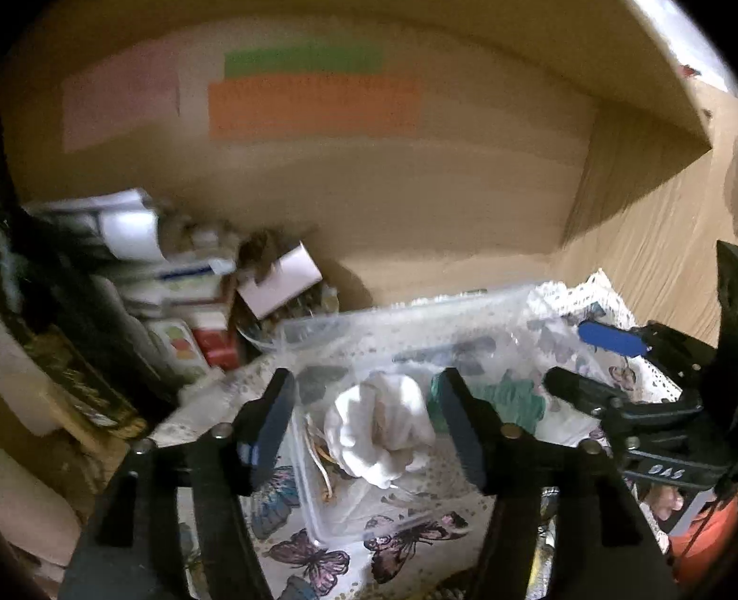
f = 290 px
How far is the spot at pixel (446, 69) from where the picture was taken (cm)?
Answer: The spot at pixel (446, 69) sits about 22.5 cm away.
Looking at this photo, what's the depth of the spot at pixel (457, 210) (cm)?
Answer: The camera is 34.4 cm from the spot at pixel (457, 210).
What is the distance between the camera and the spot at pixel (259, 421) (cm)?
Answer: About 8.1 cm.
How far off is the spot at pixel (483, 104) from whoever took this picture (cm)?
Answer: The depth is 25.9 cm.
